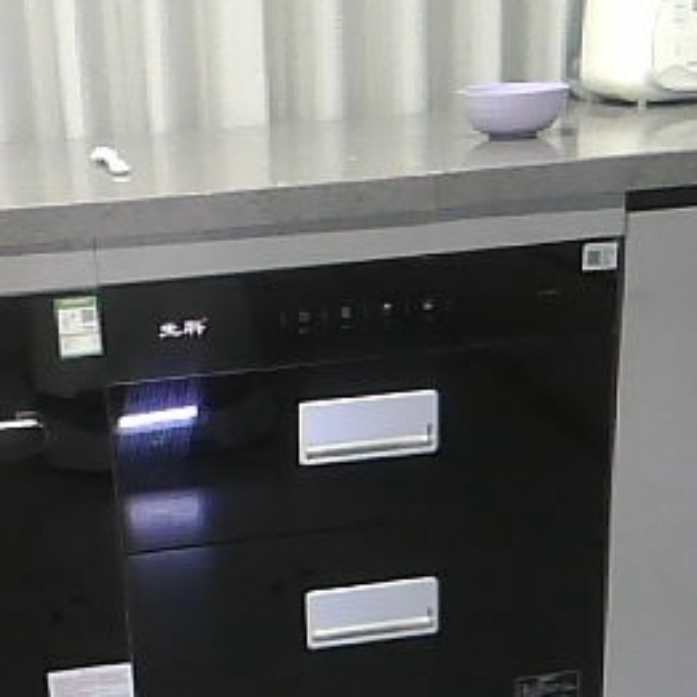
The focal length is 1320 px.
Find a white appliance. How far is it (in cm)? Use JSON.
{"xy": [666, 28], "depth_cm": 181.6}
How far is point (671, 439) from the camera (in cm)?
158.2
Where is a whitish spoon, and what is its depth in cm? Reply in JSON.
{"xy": [110, 161], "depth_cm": 159.3}
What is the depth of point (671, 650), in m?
1.698
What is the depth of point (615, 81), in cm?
189.7
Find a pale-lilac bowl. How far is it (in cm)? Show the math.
Position in the image: (514, 108)
Endpoints: (467, 113), (565, 108)
Size in pixels = √((565 − 467)² + (113 − 108)²) = 98 px
Physical size ≈ 11.7 cm
Depth = focal length × physical size / size in pixels = 1320 × 11.7 / 98 = 157.6 cm
